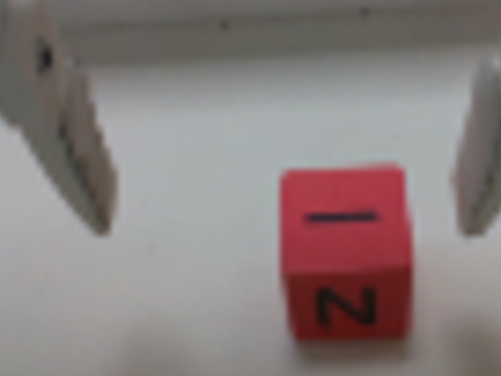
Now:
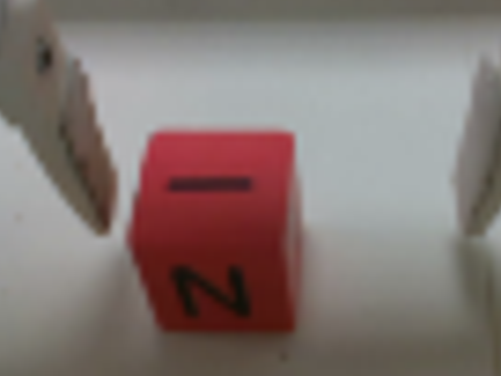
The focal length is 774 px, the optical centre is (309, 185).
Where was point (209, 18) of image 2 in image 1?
[285, 55]
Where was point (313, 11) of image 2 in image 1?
[378, 43]
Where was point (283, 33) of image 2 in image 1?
[354, 65]
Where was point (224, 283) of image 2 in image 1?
[358, 300]
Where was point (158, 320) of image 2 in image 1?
[295, 333]
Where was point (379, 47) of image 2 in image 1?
[443, 75]
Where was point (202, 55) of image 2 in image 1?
[285, 90]
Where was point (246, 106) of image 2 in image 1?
[333, 136]
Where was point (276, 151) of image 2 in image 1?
[391, 184]
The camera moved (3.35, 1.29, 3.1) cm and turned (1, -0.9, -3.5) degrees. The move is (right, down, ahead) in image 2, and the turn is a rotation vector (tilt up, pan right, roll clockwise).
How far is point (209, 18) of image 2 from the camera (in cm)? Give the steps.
Same point in image 1: (285, 55)
Lens distortion: small
Corrected for the turn = (285, 55) rotated by (-1, 0.9, 3.5) degrees = (305, 68)
Disparity in x = 305 − 209 = 96 px
Pixels from centre = 305 − 309 = -4 px
Depth = (focal length × move right − pixels from centre × move ahead) ÷ disparity = (774 × 3.35 − (-4) × 3.1) ÷ 96 = (2592.9 − (-12.4)) ÷ 96 = 2605.3 ÷ 96 = 27.1 cm
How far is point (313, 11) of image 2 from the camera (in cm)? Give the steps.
Same point in image 1: (378, 43)
Lens distortion: small
Corrected for the turn = (378, 43) rotated by (-1, 0.9, 3.5) degrees = (398, 62)
Disparity in x = 398 − 313 = 85 px
Pixels from centre = 398 − 309 = 89 px
Depth = (focal length × move right − pixels from centre × move ahead) ÷ disparity = (774 × 3.35 − 89 × 3.1) ÷ 85 = (2592.9 − 275.9) ÷ 85 = 2317 ÷ 85 = 27.3 cm
